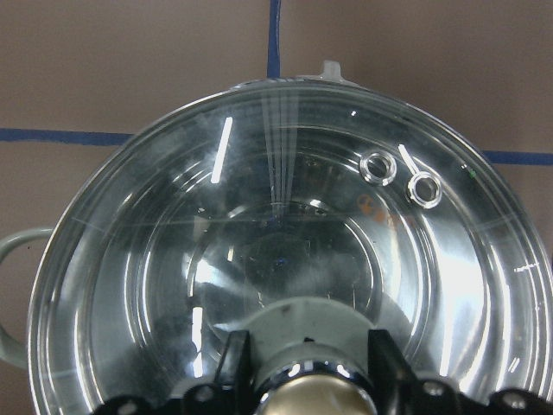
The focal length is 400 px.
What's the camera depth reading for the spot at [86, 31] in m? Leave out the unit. 0.306
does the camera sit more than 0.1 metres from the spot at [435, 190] yes
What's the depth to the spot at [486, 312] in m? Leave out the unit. 0.199
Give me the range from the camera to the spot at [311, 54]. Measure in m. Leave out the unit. 0.313
